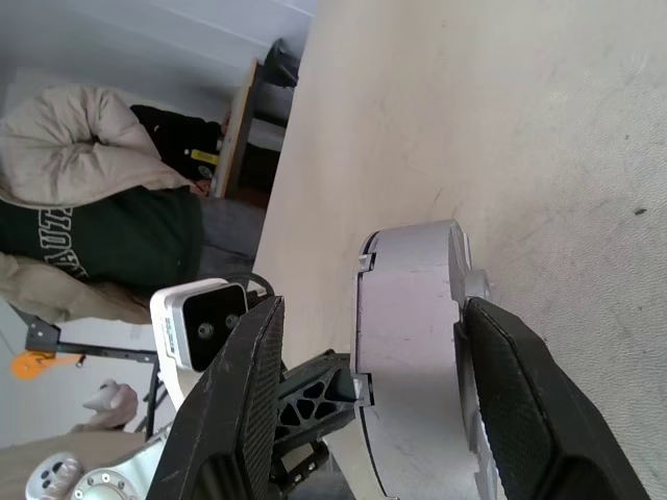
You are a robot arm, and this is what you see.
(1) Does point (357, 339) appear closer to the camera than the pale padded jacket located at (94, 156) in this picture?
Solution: Yes
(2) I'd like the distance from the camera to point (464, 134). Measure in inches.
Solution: Roughly 8.4 in from the viewpoint.
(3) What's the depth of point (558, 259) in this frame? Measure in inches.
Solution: Estimated at 5.9 in.
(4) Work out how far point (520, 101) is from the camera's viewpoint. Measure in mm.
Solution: Its depth is about 180 mm.
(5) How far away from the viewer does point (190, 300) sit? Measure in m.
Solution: Close to 0.200 m.
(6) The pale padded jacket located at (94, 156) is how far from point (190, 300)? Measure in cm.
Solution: 102.8 cm
